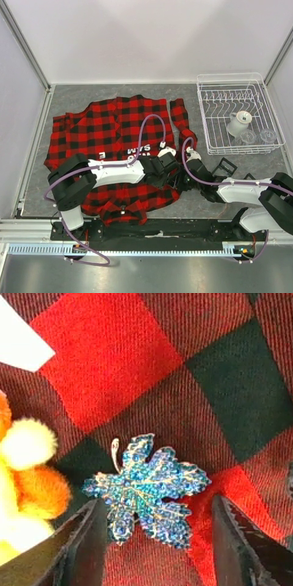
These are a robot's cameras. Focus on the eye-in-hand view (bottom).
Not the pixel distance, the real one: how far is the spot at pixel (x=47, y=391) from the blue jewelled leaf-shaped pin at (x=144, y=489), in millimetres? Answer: It's about 43 millimetres.
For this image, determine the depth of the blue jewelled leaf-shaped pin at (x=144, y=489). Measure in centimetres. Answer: Its depth is about 14.3 centimetres.
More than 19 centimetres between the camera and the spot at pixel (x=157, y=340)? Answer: No.
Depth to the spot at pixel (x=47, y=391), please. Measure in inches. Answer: I'd say 5.5 inches.
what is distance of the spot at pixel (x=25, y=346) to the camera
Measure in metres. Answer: I'd say 0.133 metres.
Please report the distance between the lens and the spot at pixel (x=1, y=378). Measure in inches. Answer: Its depth is about 5.4 inches.
